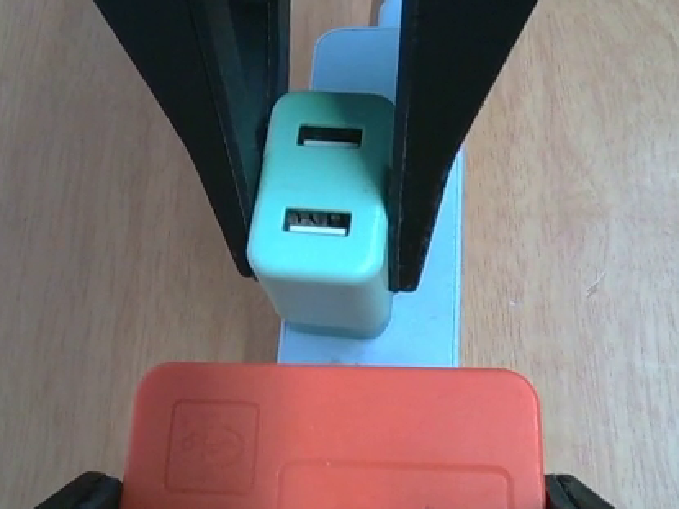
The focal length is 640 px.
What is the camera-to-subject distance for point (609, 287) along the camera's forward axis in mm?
185

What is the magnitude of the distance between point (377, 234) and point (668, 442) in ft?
0.364

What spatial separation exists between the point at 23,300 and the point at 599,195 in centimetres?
18.4

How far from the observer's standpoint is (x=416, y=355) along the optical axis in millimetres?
152

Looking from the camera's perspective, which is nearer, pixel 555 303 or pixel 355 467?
pixel 355 467

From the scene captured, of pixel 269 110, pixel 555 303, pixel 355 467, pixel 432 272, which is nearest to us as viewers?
pixel 355 467

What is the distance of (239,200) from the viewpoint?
0.121 metres

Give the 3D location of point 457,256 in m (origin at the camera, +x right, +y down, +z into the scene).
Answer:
(0.029, 0.001, 0.162)

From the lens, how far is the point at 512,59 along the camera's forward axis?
8.37 inches

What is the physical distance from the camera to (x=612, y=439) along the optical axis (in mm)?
172

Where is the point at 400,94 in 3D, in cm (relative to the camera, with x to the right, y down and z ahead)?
(0.9, -2.5, 10.1)

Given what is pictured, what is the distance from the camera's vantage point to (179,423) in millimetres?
91

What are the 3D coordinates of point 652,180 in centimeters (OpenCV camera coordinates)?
(9.3, -2.2, 19.4)

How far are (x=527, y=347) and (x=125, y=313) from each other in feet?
0.402

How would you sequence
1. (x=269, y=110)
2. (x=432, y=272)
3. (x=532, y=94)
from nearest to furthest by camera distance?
1. (x=269, y=110)
2. (x=432, y=272)
3. (x=532, y=94)

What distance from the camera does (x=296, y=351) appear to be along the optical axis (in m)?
0.155

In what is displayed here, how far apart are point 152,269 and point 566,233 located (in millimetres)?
128

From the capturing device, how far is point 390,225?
120mm

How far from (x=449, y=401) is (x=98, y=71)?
195 mm

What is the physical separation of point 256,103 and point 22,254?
0.126m

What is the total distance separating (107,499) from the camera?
8.5 centimetres

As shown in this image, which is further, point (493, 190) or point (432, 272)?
point (493, 190)

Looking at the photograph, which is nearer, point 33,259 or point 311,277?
point 311,277
